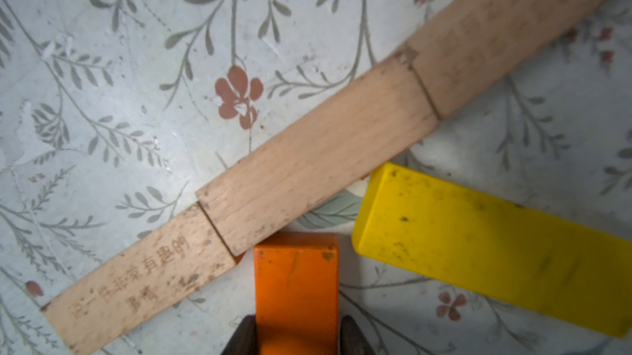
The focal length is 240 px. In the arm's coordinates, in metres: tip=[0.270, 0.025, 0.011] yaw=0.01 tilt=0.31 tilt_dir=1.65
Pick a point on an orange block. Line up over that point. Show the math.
Orange block: pixel (297, 280)
Going straight down, the gripper lands at: (301, 330)
Gap right in the picture ≈ -0.002 m
Gap up in the picture ≈ 0.025 m
Picture right, in the arm's axes = (cos(yaw), sin(yaw)) = (cos(0.01), sin(0.01)) = (1.000, 0.010)
Picture up, in the arm's axes = (-sin(yaw), cos(yaw)) = (-0.010, 1.000)
Move = gap right × picture right + gap up × picture up = -0.002 × (1.000, 0.010) + 0.025 × (-0.010, 1.000) = (-0.002, 0.025) m
Goal = tip + move = (0.270, 0.025) + (-0.002, 0.025) = (0.268, 0.050) m
Length of the move = √((-0.002)² + 0.025²) = 0.025 m
Lined up already (within 0.02 m)? 0.025 ≥ 0.02, so no
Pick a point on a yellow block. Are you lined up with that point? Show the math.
Yellow block: pixel (490, 249)
Going straight down, the gripper lands at: (301, 330)
Gap right in the picture ≈ 0.059 m
Gap up in the picture ≈ 0.036 m
Picture right, in the arm's axes = (cos(yaw), sin(yaw)) = (cos(0.01), sin(0.01)) = (1.000, 0.010)
Picture up, in the arm's axes = (-sin(yaw), cos(yaw)) = (-0.010, 1.000)
Move = gap right × picture right + gap up × picture up = 0.059 × (1.000, 0.010) + 0.036 × (-0.010, 1.000) = (0.059, 0.037) m
Goal = tip + move = (0.270, 0.025) + (0.059, 0.037) = (0.329, 0.062) m
Length of the move = √(0.059² + 0.037²) = 0.070 m
Lined up (within 0.02 m)? 0.070 ≥ 0.02, so no
